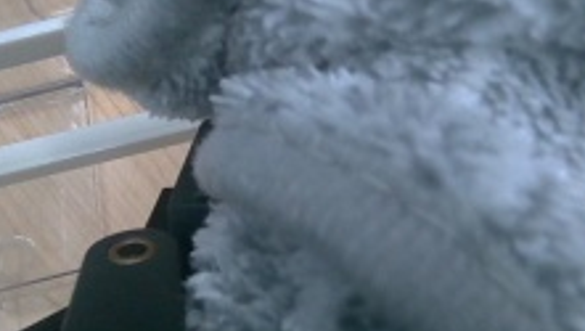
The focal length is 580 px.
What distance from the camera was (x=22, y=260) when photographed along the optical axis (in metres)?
0.203

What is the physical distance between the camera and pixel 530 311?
0.191 ft

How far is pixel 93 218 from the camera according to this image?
0.682 feet

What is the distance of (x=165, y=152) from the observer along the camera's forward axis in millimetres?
215

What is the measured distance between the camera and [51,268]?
20.2cm

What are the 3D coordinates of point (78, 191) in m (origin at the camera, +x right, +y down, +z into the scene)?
(-0.078, 0.009, 0.212)

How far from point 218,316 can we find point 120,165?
6.10 inches

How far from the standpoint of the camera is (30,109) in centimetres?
22.6

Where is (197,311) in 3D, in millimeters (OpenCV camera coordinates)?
(-11, 17, 71)

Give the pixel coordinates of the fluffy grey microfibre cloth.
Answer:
(451, 107)

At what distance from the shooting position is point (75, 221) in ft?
0.682

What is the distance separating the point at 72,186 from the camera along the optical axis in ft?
0.699
